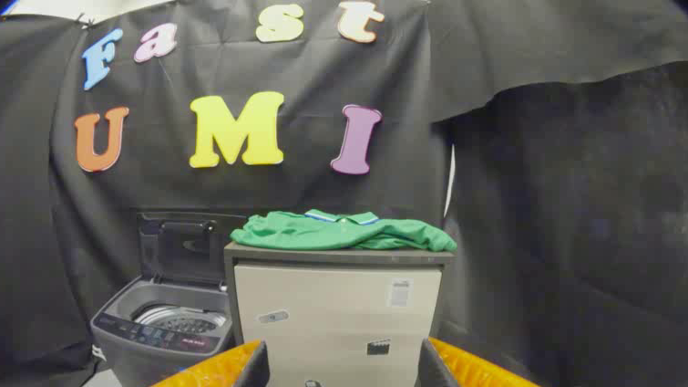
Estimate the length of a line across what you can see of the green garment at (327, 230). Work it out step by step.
Actual size ≈ 38.8 cm
Edges: (235, 229), (445, 232)
Size in the image = sqrt((445 - 235)^2 + (232 - 229)^2) = 210 px
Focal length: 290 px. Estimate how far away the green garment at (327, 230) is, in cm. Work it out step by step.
Depth = focal length * actual size / size in the image = 290 * 38.8 / 210 = 53.6 cm
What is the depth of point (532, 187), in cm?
59.1
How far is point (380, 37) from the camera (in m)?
0.935
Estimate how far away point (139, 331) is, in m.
0.446
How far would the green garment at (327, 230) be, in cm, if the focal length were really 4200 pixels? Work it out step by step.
Depth = focal length * actual size / size in the image = 4200 * 38.8 / 210 = 776.0 cm
